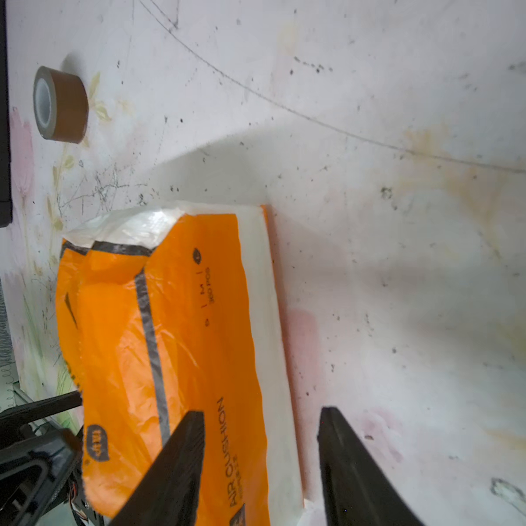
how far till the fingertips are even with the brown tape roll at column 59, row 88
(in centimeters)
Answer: 21.5 cm.
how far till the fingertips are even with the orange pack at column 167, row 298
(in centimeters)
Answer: 2.7 cm.
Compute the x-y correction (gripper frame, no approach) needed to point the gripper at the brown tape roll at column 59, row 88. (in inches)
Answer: Left 6.7 in, up 3.8 in.
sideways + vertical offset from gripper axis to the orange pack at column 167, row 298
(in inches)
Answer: Left 1.3 in, up 1.1 in.
